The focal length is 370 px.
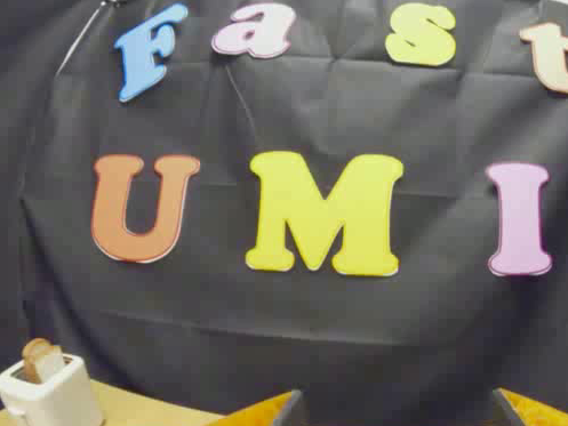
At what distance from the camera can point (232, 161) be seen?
0.902 m

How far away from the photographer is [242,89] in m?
0.937

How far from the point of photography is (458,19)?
0.880 meters

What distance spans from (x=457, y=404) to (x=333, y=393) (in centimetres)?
29.5

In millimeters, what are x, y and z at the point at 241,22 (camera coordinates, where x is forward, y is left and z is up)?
(991, 187, 660)

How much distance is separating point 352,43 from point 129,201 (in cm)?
75.8

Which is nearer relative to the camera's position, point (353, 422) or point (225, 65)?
point (353, 422)

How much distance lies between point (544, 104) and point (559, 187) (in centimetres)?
28.8

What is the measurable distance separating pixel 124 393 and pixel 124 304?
25.5 centimetres

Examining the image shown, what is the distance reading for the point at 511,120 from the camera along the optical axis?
31.13 inches

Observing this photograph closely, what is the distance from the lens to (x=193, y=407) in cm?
79.6

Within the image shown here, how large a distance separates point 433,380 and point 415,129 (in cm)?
69.3

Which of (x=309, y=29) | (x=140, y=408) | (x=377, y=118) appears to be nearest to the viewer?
(x=140, y=408)

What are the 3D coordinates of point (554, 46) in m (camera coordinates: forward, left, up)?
(0.788, -0.757, 0.626)

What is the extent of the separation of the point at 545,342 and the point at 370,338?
1.381ft

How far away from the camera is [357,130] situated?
861 millimetres

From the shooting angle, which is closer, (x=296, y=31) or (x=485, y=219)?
(x=485, y=219)

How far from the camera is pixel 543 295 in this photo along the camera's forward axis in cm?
67.5

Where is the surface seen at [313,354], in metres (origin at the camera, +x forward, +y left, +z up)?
(0.774, -0.049, -0.361)

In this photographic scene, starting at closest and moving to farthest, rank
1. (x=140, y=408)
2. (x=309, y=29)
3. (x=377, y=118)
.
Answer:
(x=140, y=408) < (x=377, y=118) < (x=309, y=29)

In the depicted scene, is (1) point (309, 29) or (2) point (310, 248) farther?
(1) point (309, 29)

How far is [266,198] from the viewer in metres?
0.874

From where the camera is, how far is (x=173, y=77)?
97.7 centimetres
